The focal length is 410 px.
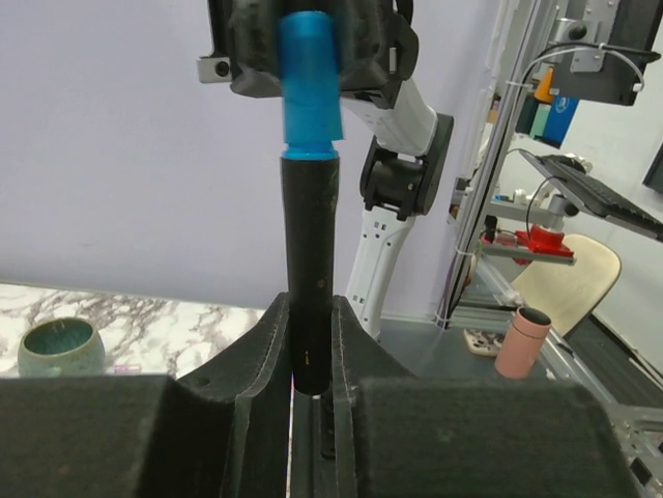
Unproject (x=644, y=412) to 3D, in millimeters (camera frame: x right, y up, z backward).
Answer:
(564, -287, -729)

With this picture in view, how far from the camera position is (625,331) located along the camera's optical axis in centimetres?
252.5

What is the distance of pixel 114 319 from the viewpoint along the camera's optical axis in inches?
29.92

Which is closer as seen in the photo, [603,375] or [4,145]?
[4,145]

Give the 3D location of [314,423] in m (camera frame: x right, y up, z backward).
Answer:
(-0.031, -0.261, -0.622)

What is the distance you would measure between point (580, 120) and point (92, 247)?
347.7cm

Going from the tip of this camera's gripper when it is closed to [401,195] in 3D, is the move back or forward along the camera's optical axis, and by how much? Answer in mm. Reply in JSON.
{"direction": "forward", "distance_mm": 356}

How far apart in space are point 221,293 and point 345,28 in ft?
2.84

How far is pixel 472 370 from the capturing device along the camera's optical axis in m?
0.79

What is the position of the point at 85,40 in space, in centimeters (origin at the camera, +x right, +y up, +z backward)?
(-42.4, 36.2, -68.4)

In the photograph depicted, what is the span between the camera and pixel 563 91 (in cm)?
81.3

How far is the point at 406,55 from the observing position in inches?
10.88

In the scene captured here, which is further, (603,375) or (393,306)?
(603,375)

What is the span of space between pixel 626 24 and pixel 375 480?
33.91 inches

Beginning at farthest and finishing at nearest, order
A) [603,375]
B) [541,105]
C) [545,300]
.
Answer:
[541,105]
[603,375]
[545,300]

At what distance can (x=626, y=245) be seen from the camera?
257.8cm

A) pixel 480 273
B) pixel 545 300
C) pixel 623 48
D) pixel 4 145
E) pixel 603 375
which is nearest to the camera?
pixel 623 48

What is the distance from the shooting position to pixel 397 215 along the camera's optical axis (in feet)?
1.67

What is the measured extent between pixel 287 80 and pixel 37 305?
0.87 meters

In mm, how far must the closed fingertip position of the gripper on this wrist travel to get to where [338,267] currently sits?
753

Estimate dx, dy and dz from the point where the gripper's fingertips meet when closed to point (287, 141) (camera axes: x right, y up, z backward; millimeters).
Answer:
(-5, 46, 49)

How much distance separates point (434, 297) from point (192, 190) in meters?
0.57

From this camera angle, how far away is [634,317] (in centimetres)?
246.4

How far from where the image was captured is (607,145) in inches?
110.39

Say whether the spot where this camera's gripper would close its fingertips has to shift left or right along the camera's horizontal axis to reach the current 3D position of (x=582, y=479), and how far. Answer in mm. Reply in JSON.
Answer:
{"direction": "right", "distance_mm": 25}

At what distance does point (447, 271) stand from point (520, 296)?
341 mm
